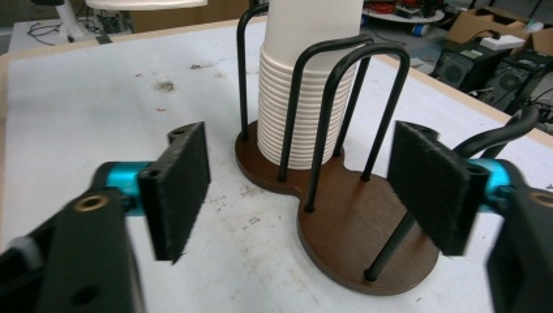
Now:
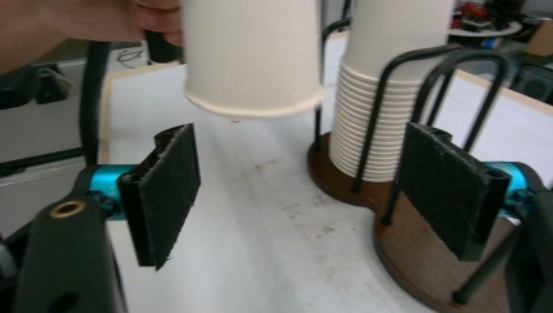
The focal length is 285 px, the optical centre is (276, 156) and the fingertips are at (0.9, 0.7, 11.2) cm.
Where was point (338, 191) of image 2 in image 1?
[265, 180]
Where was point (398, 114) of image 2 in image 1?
[314, 103]
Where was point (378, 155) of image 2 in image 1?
[299, 144]
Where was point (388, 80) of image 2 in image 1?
[303, 70]
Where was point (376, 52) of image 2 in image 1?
[292, 41]
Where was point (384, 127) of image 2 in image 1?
[302, 116]
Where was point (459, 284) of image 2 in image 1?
[370, 263]
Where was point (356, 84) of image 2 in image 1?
[275, 73]
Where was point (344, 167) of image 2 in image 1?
[270, 156]
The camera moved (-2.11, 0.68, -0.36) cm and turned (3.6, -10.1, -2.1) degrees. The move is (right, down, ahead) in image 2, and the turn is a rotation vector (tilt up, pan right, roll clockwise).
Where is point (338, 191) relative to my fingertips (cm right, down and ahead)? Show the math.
Match in image 1: (265, 180)
Lens distortion: small
Without the rotation = (265, 180) rotated by (-3.6, 10.1, 2.1) degrees = (314, 199)
Shift in x = 314 − 338 = -24 px
Pixels from centre = 314 − 276 = 38 px
Depth = (focal length × move right − pixels from centre × move ahead) / shift = (285 × (-2.11) − 38 × (-0.36)) / (-24) = (-601.35 − (-13.68)) / (-24) = -587.67 / (-24) = 24.5 cm
Right of the camera = (x − centre x) × depth / focal length = (338 − 276) × 24.5 / 285 = 5.3 cm
Down from the camera = (y − centre y) × depth / focal length = (191 − 156) × 24.5 / 285 = 3.0 cm
From the fingertips = (right, down, depth) − fingertips = (5.3, 3.0, 24.5) − (0.9, 0.7, 11.2) = (4.4, 2.3, 13.3) cm
Between the fingers? no
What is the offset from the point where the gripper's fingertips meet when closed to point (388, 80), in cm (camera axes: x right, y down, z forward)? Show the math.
Match in image 1: (303, 70)
Lens distortion: small
Without the rotation = (303, 70) rotated by (-3.6, 10.1, 2.1) degrees = (357, 89)
Shift in x = 357 − 388 = -31 px
Pixels from centre = 357 − 276 = 81 px
Depth = (focal length × move right − pixels from centre × move ahead) / shift = (285 × (-2.11) − 81 × (-0.36)) / (-31) = (-601.35 − (-29.16)) / (-31) = -572.19 / (-31) = 18.5 cm
Right of the camera = (x − centre x) × depth / focal length = (388 − 276) × 18.5 / 285 = 7.3 cm
Down from the camera = (y − centre y) × depth / focal length = (80 − 156) × 18.5 / 285 = -4.9 cm
From the fingertips = (right, down, depth) − fingertips = (7.3, -4.9, 18.5) − (0.9, 0.7, 11.2) = (6.4, -5.6, 7.3) cm
Between the fingers? no
